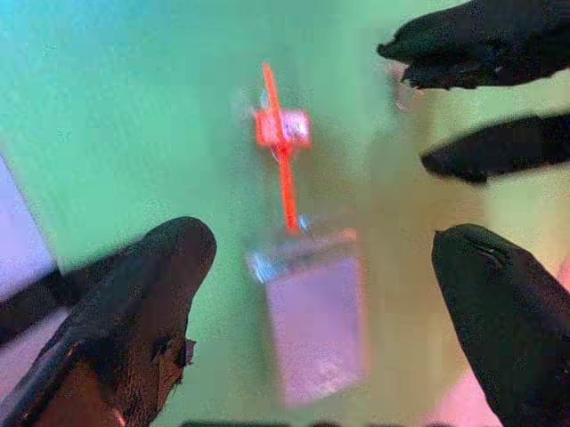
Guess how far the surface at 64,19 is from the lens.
Close to 0.122 m.
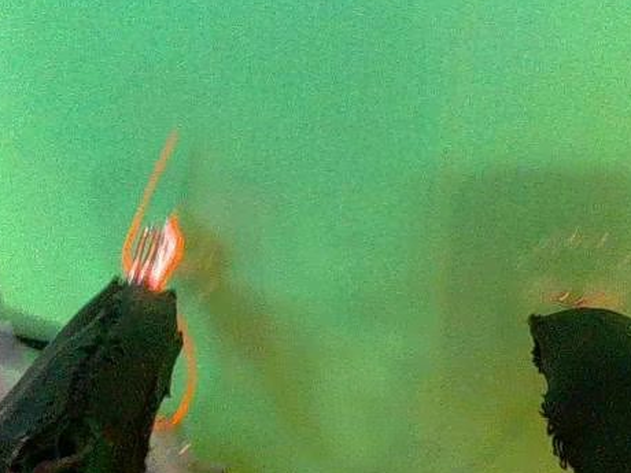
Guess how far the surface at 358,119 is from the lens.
Close to 0.124 m.
